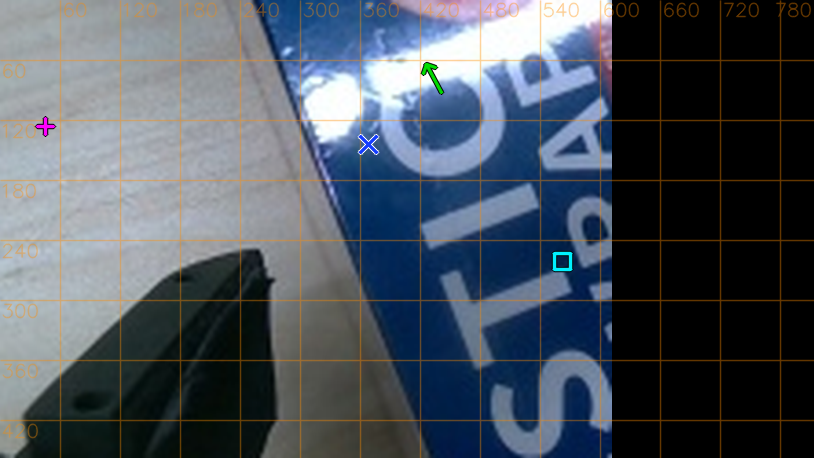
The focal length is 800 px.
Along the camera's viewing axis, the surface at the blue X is 3.5 inches out.
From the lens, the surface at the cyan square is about 3.4 inches away.
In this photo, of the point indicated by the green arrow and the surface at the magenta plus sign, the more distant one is the surface at the magenta plus sign.
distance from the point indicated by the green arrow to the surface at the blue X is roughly 0.4 inches
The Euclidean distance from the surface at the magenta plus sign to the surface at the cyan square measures 3.5 inches.
